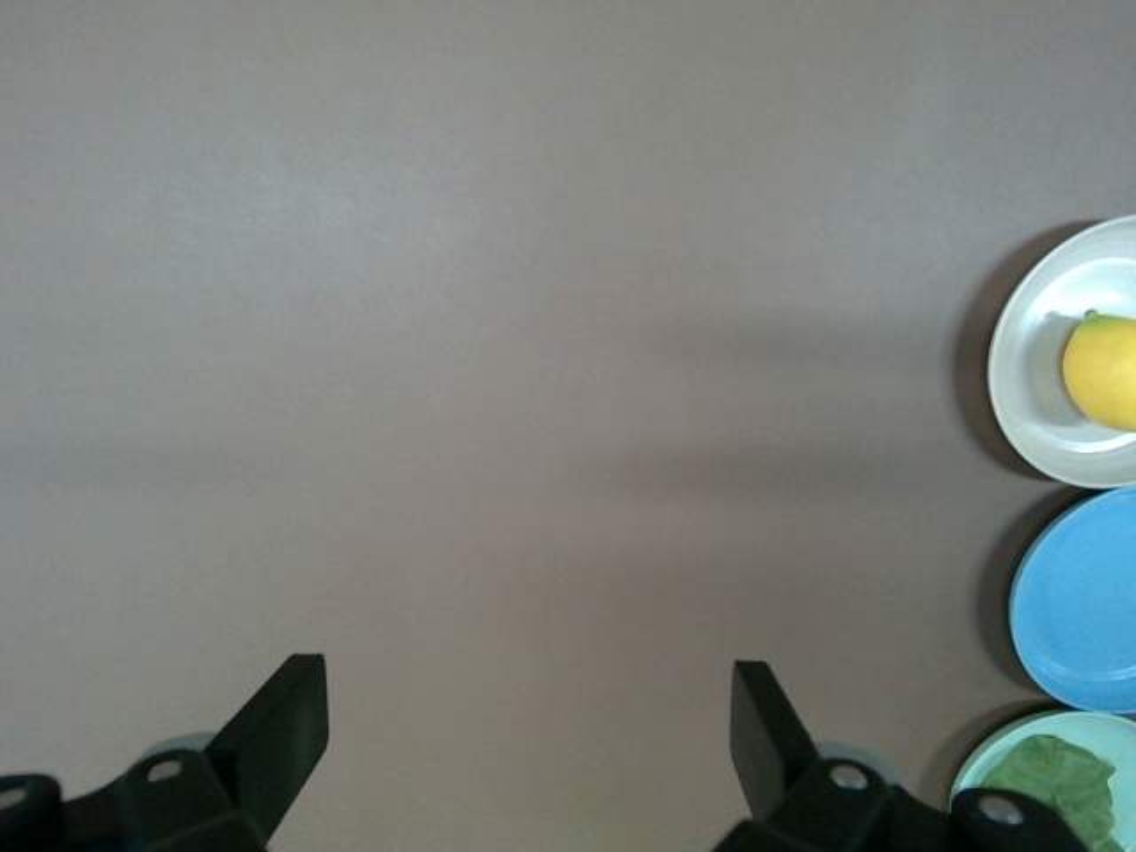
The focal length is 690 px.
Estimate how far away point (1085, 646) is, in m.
0.564
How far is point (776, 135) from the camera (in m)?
0.482
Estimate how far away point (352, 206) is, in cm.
48.8
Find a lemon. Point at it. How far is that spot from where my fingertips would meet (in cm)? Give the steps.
Where the fingertips would meet: at (530, 693), depth ≈ 16.4 cm
Lemon: at (1103, 370), depth ≈ 46.8 cm
Forward = object depth - fingertip depth = 46.8 - 16.4 = 30.4 cm
Right of the fingertips ≈ 37.4 cm
Down from the fingertips ≈ -10.6 cm
Total distance = √(forward² + right² + down²) = √(30.4² + 37.4² + (-10.6)²) = 49.3 cm
